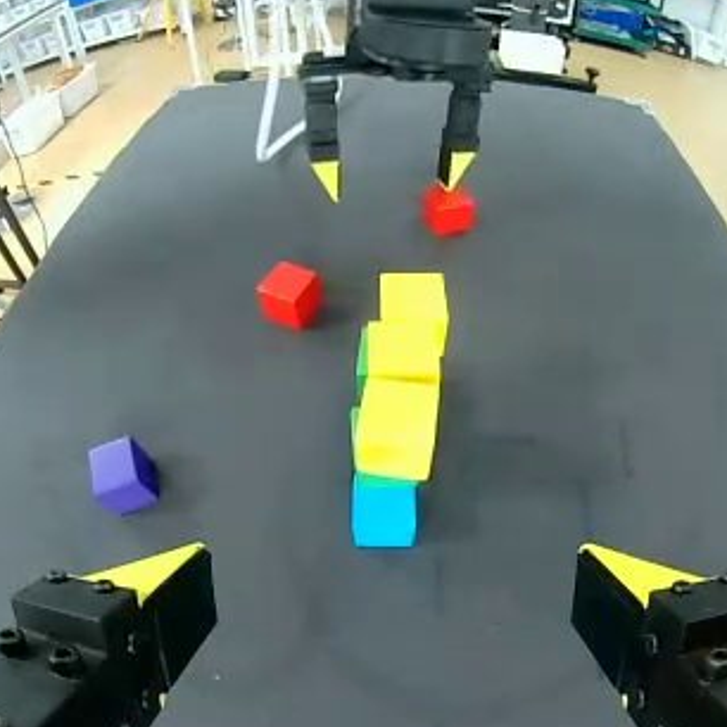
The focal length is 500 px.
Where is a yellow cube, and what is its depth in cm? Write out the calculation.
Position in the image: (400, 412)
Endpoints: (389, 475), (402, 381)
Apparent size = √((402 - 389)² + (475 - 381)²) = 95 px
True size ≈ 3.8 cm
Depth = focal length × true size / apparent size = 500 × 3.8 / 95 = 20.0 cm
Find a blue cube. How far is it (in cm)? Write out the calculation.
Position in the image: (383, 507)
Endpoints: (352, 510), (416, 510)
Apparent size = 416 - 352 = 64 px
True size ≈ 3.1 cm
Depth = focal length × true size / apparent size = 500 × 3.1 / 64 = 24.2 cm
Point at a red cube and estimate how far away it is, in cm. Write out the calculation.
Position in the image: (293, 288)
Endpoints: (259, 283), (319, 306)
Apparent size = √((319 - 259)² + (306 - 283)²) = 64 px
True size ≈ 4.3 cm
Depth = focal length × true size / apparent size = 500 × 4.3 / 64 = 33.6 cm
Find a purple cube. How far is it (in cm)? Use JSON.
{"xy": [124, 483], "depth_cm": 23.2}
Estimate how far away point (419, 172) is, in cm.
44.8
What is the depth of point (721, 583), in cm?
6.9
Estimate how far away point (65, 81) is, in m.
2.118
